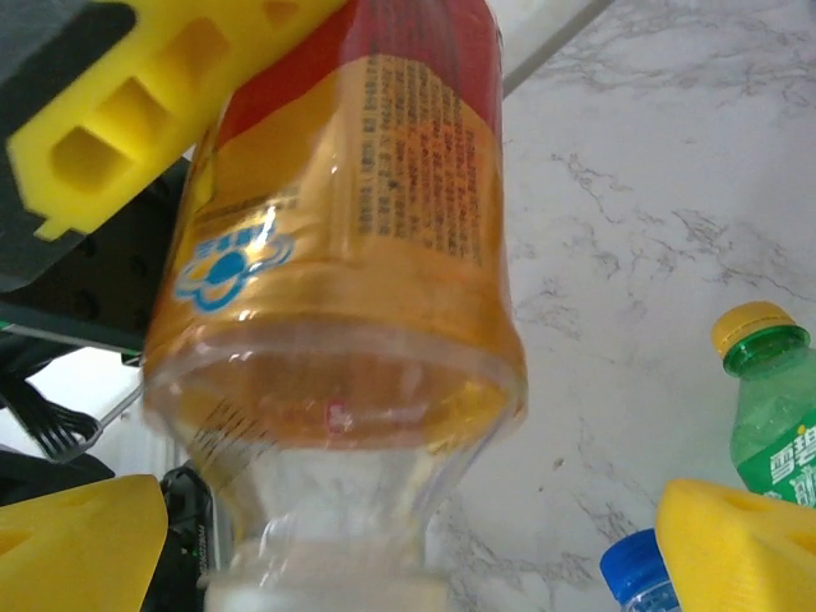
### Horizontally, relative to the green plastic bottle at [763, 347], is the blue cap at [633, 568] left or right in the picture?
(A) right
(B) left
B

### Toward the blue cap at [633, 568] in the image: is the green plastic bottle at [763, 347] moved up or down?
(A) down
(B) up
A

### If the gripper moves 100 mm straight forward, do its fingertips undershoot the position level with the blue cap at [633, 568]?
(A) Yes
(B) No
B

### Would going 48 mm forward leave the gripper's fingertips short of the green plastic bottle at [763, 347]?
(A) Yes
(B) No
A

